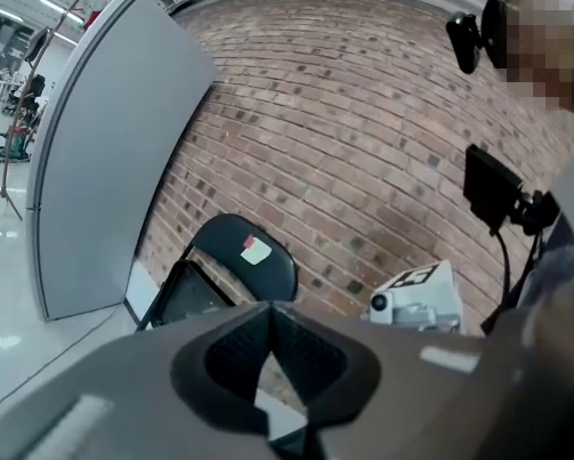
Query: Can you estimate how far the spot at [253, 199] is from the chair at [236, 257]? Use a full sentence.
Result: Measured point to point, the chair at [236, 257] and the spot at [253, 199] are 21.5 centimeters apart.
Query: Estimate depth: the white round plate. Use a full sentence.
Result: I can't see the white round plate here.
